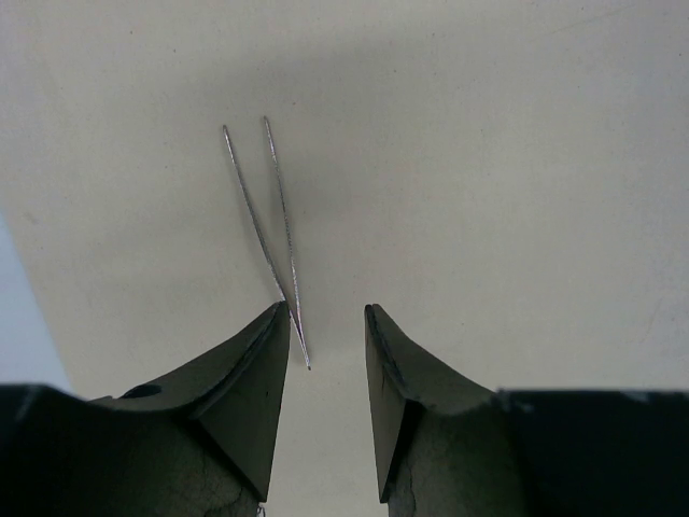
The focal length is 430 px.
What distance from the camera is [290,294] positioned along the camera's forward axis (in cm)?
23.4

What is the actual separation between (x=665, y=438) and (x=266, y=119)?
0.202m

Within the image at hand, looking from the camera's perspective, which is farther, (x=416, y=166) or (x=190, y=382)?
(x=416, y=166)

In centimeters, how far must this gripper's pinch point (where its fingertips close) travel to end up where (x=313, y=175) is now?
9.2

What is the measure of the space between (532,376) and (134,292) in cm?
24.5

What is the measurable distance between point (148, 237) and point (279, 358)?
0.129 metres

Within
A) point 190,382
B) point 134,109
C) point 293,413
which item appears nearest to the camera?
point 190,382

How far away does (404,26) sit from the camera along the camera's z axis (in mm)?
200

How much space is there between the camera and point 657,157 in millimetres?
237

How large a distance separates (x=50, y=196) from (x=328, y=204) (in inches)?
5.38

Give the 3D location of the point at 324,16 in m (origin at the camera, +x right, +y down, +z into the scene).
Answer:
(-0.008, -0.114, 0.194)

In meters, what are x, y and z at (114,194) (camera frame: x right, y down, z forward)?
(-0.112, -0.034, 0.207)

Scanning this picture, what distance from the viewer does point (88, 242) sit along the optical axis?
0.698 feet

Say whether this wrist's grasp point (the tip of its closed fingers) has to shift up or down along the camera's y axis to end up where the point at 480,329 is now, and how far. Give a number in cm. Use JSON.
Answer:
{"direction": "down", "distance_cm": 2.3}

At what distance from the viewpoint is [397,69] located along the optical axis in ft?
0.674

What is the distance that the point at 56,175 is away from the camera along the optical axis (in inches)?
7.93

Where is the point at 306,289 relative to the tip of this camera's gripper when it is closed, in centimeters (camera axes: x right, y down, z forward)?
(-1.5, -0.3, 8.5)

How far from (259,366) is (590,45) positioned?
0.753ft

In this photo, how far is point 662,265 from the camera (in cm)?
25.9

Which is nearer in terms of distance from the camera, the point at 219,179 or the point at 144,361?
the point at 219,179

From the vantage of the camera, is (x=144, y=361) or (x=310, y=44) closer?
(x=310, y=44)

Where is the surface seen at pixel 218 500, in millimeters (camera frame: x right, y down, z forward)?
(-21, 41, 72)

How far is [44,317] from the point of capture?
222 mm

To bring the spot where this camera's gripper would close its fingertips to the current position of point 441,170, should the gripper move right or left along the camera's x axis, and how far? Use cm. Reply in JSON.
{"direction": "right", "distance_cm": 5.8}

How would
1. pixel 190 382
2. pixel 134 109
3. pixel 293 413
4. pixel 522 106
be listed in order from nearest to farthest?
pixel 190 382 → pixel 134 109 → pixel 522 106 → pixel 293 413

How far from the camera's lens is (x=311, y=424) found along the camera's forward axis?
0.262 meters

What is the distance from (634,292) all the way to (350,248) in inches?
7.22
